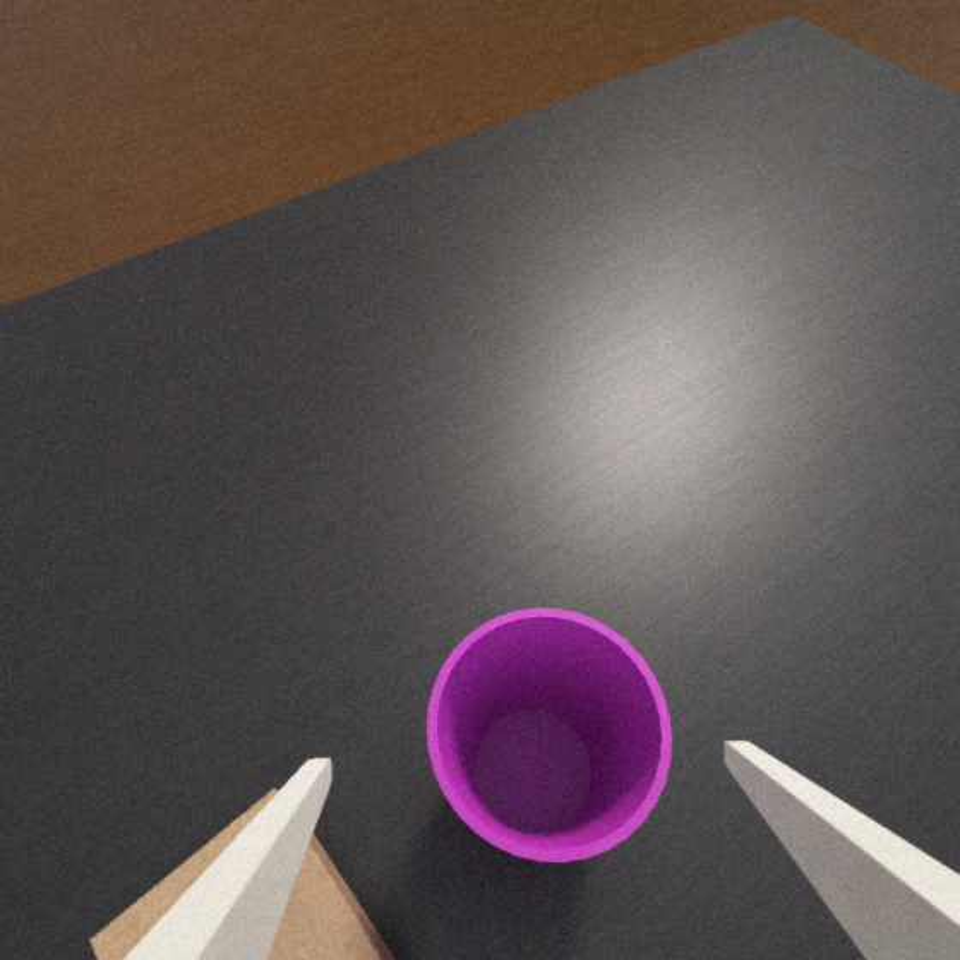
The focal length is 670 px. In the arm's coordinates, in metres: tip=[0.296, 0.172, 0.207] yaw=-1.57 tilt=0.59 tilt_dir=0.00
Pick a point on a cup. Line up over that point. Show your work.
Cup: at (549, 734)
Where the gripper would land: (508, 828)
Offset right in the image ≈ 0.019 m
Offset up in the image ≈ 0.034 m
Image right, in the arm's axes = (cos(yaw), sin(yaw)) = (cos(-1.57), sin(-1.57)) = (0.001, -1.000)
Image up, in the arm's axes = (-sin(yaw), cos(yaw)) = (1.000, 0.001)
Move = offset right · image right + offset up · image up = 0.019 · (0.001, -1.000) + 0.034 · (1.000, 0.001) = (0.034, -0.019) m
Target = tip + move = (0.296, 0.172) + (0.034, -0.019) = (0.330, 0.153) m
Length of the move = √(0.034² + (-0.019)²) = 0.039 m
Lined up before the move (within 0.02 m)? 0.039 ≥ 0.02, so no
